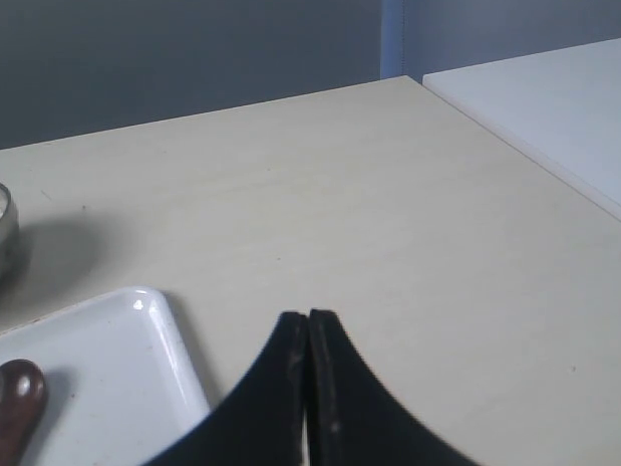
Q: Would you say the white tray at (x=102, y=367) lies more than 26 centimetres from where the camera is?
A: yes
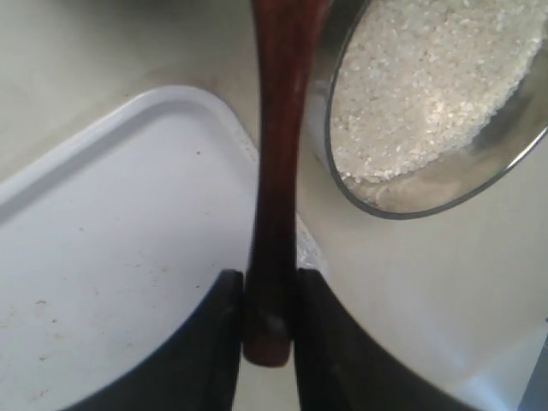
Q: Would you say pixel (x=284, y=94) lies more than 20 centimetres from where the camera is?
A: no
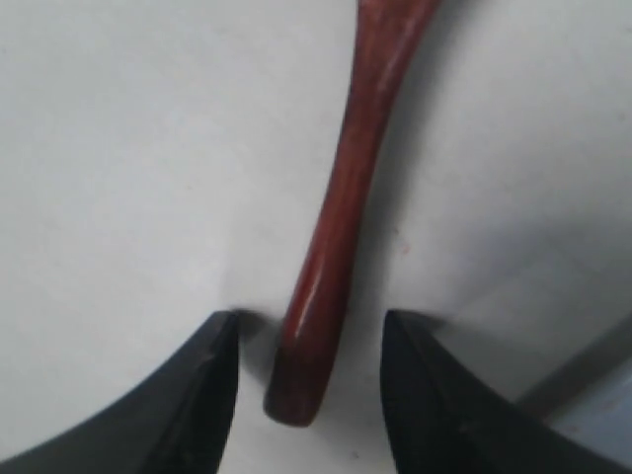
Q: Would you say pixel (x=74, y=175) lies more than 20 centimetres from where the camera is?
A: no
